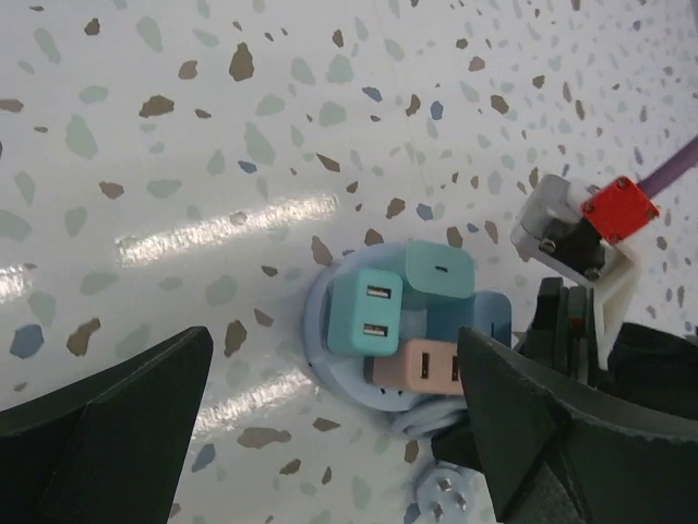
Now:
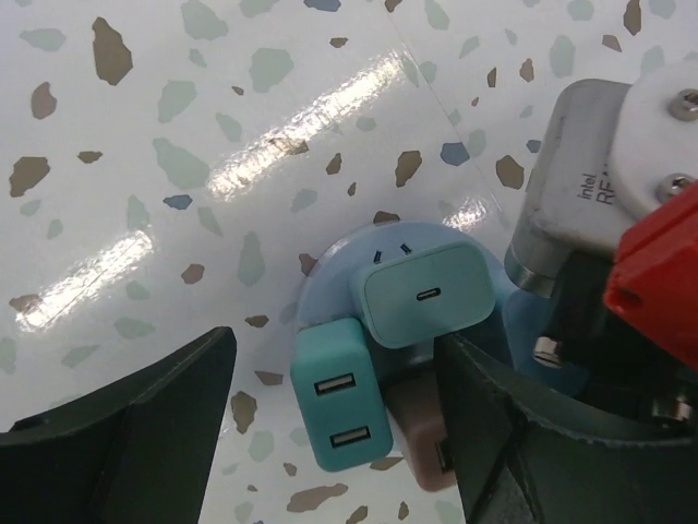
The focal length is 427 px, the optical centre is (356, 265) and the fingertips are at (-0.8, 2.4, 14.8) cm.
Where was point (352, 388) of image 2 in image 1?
[387, 299]
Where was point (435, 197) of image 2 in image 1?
[407, 234]
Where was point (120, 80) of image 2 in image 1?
[241, 80]
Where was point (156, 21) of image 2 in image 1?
[276, 59]
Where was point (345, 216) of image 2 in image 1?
[349, 223]
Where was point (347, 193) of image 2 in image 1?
[355, 208]
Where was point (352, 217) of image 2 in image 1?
[354, 225]
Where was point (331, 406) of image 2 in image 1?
[371, 305]
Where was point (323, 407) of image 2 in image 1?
[366, 303]
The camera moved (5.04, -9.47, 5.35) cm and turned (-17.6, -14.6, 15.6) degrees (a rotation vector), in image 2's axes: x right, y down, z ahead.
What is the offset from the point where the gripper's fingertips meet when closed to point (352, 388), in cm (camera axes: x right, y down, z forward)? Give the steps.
Same point in image 1: (387, 299)
Lens distortion: small
Without the rotation = (387, 299) rotated by (17.6, 14.6, -15.6) degrees = (493, 139)
Parallax in y = 139 − 388 = -249 px
Pixels from centre = 139 − 265 = -126 px
Depth = (focal length × move down − pixels from centre × move ahead) ÷ parallax = (427 × (-9.47) − (-126) × 5.35) ÷ (-249) = (-4043.69 − (-674.1)) ÷ (-249) = -3369.59 ÷ (-249) = 13.5 cm
Right of the camera = (x − centre x) × depth ÷ focal length = (352 − 356) × 13.5 ÷ 427 = -0.1 cm
Down from the camera = (y − centre y) × depth ÷ focal length = (388 − 265) × 13.5 ÷ 427 = 3.9 cm
Offset = (right, down, depth) − fingertips = (-0.1, 3.9, 13.5) − (-0.8, 2.4, 14.8) = (0.7, 1.5, -1.3) cm
Between the fingers? yes
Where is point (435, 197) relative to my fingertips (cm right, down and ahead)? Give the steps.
Same point in image 1: (407, 234)
Lens distortion: small
Without the rotation = (407, 234) rotated by (17.6, 14.6, -15.6) degrees = (500, 57)
Parallax in y = 57 − 197 = -140 px
Pixels from centre = 57 − 265 = -208 px
Depth = (focal length × move down − pixels from centre × move ahead) ÷ parallax = (427 × (-9.47) − (-208) × 5.35) ÷ (-140) = (-4043.69 − (-1112.8)) ÷ (-140) = -2930.89 ÷ (-140) = 20.9 cm
Right of the camera = (x − centre x) × depth ÷ focal length = (435 − 356) × 20.9 ÷ 427 = 3.9 cm
Down from the camera = (y − centre y) × depth ÷ focal length = (197 − 265) × 20.9 ÷ 427 = -3.3 cm
Offset = (right, down, depth) − fingertips = (3.9, -3.3, 20.9) − (-0.8, 2.4, 14.8) = (4.7, -5.7, 6.1) cm
Between the fingers? no
